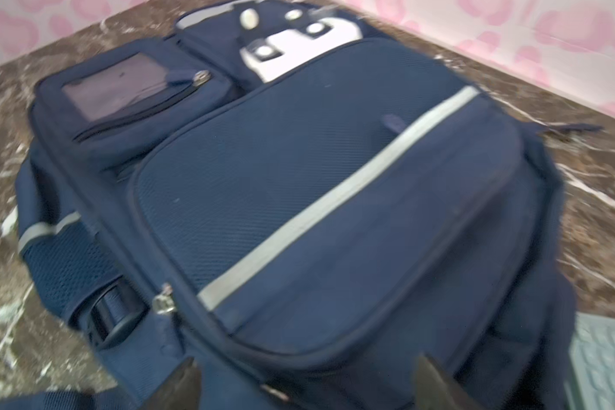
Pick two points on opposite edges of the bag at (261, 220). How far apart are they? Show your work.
True span ≈ 38.3 cm
Opposite edges: (19, 220), (559, 222)
Span in pixels = √((559 − 19)² + (222 − 220)²) = 540 px
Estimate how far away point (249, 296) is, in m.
0.126
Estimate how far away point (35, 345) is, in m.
0.223
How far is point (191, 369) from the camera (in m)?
0.084
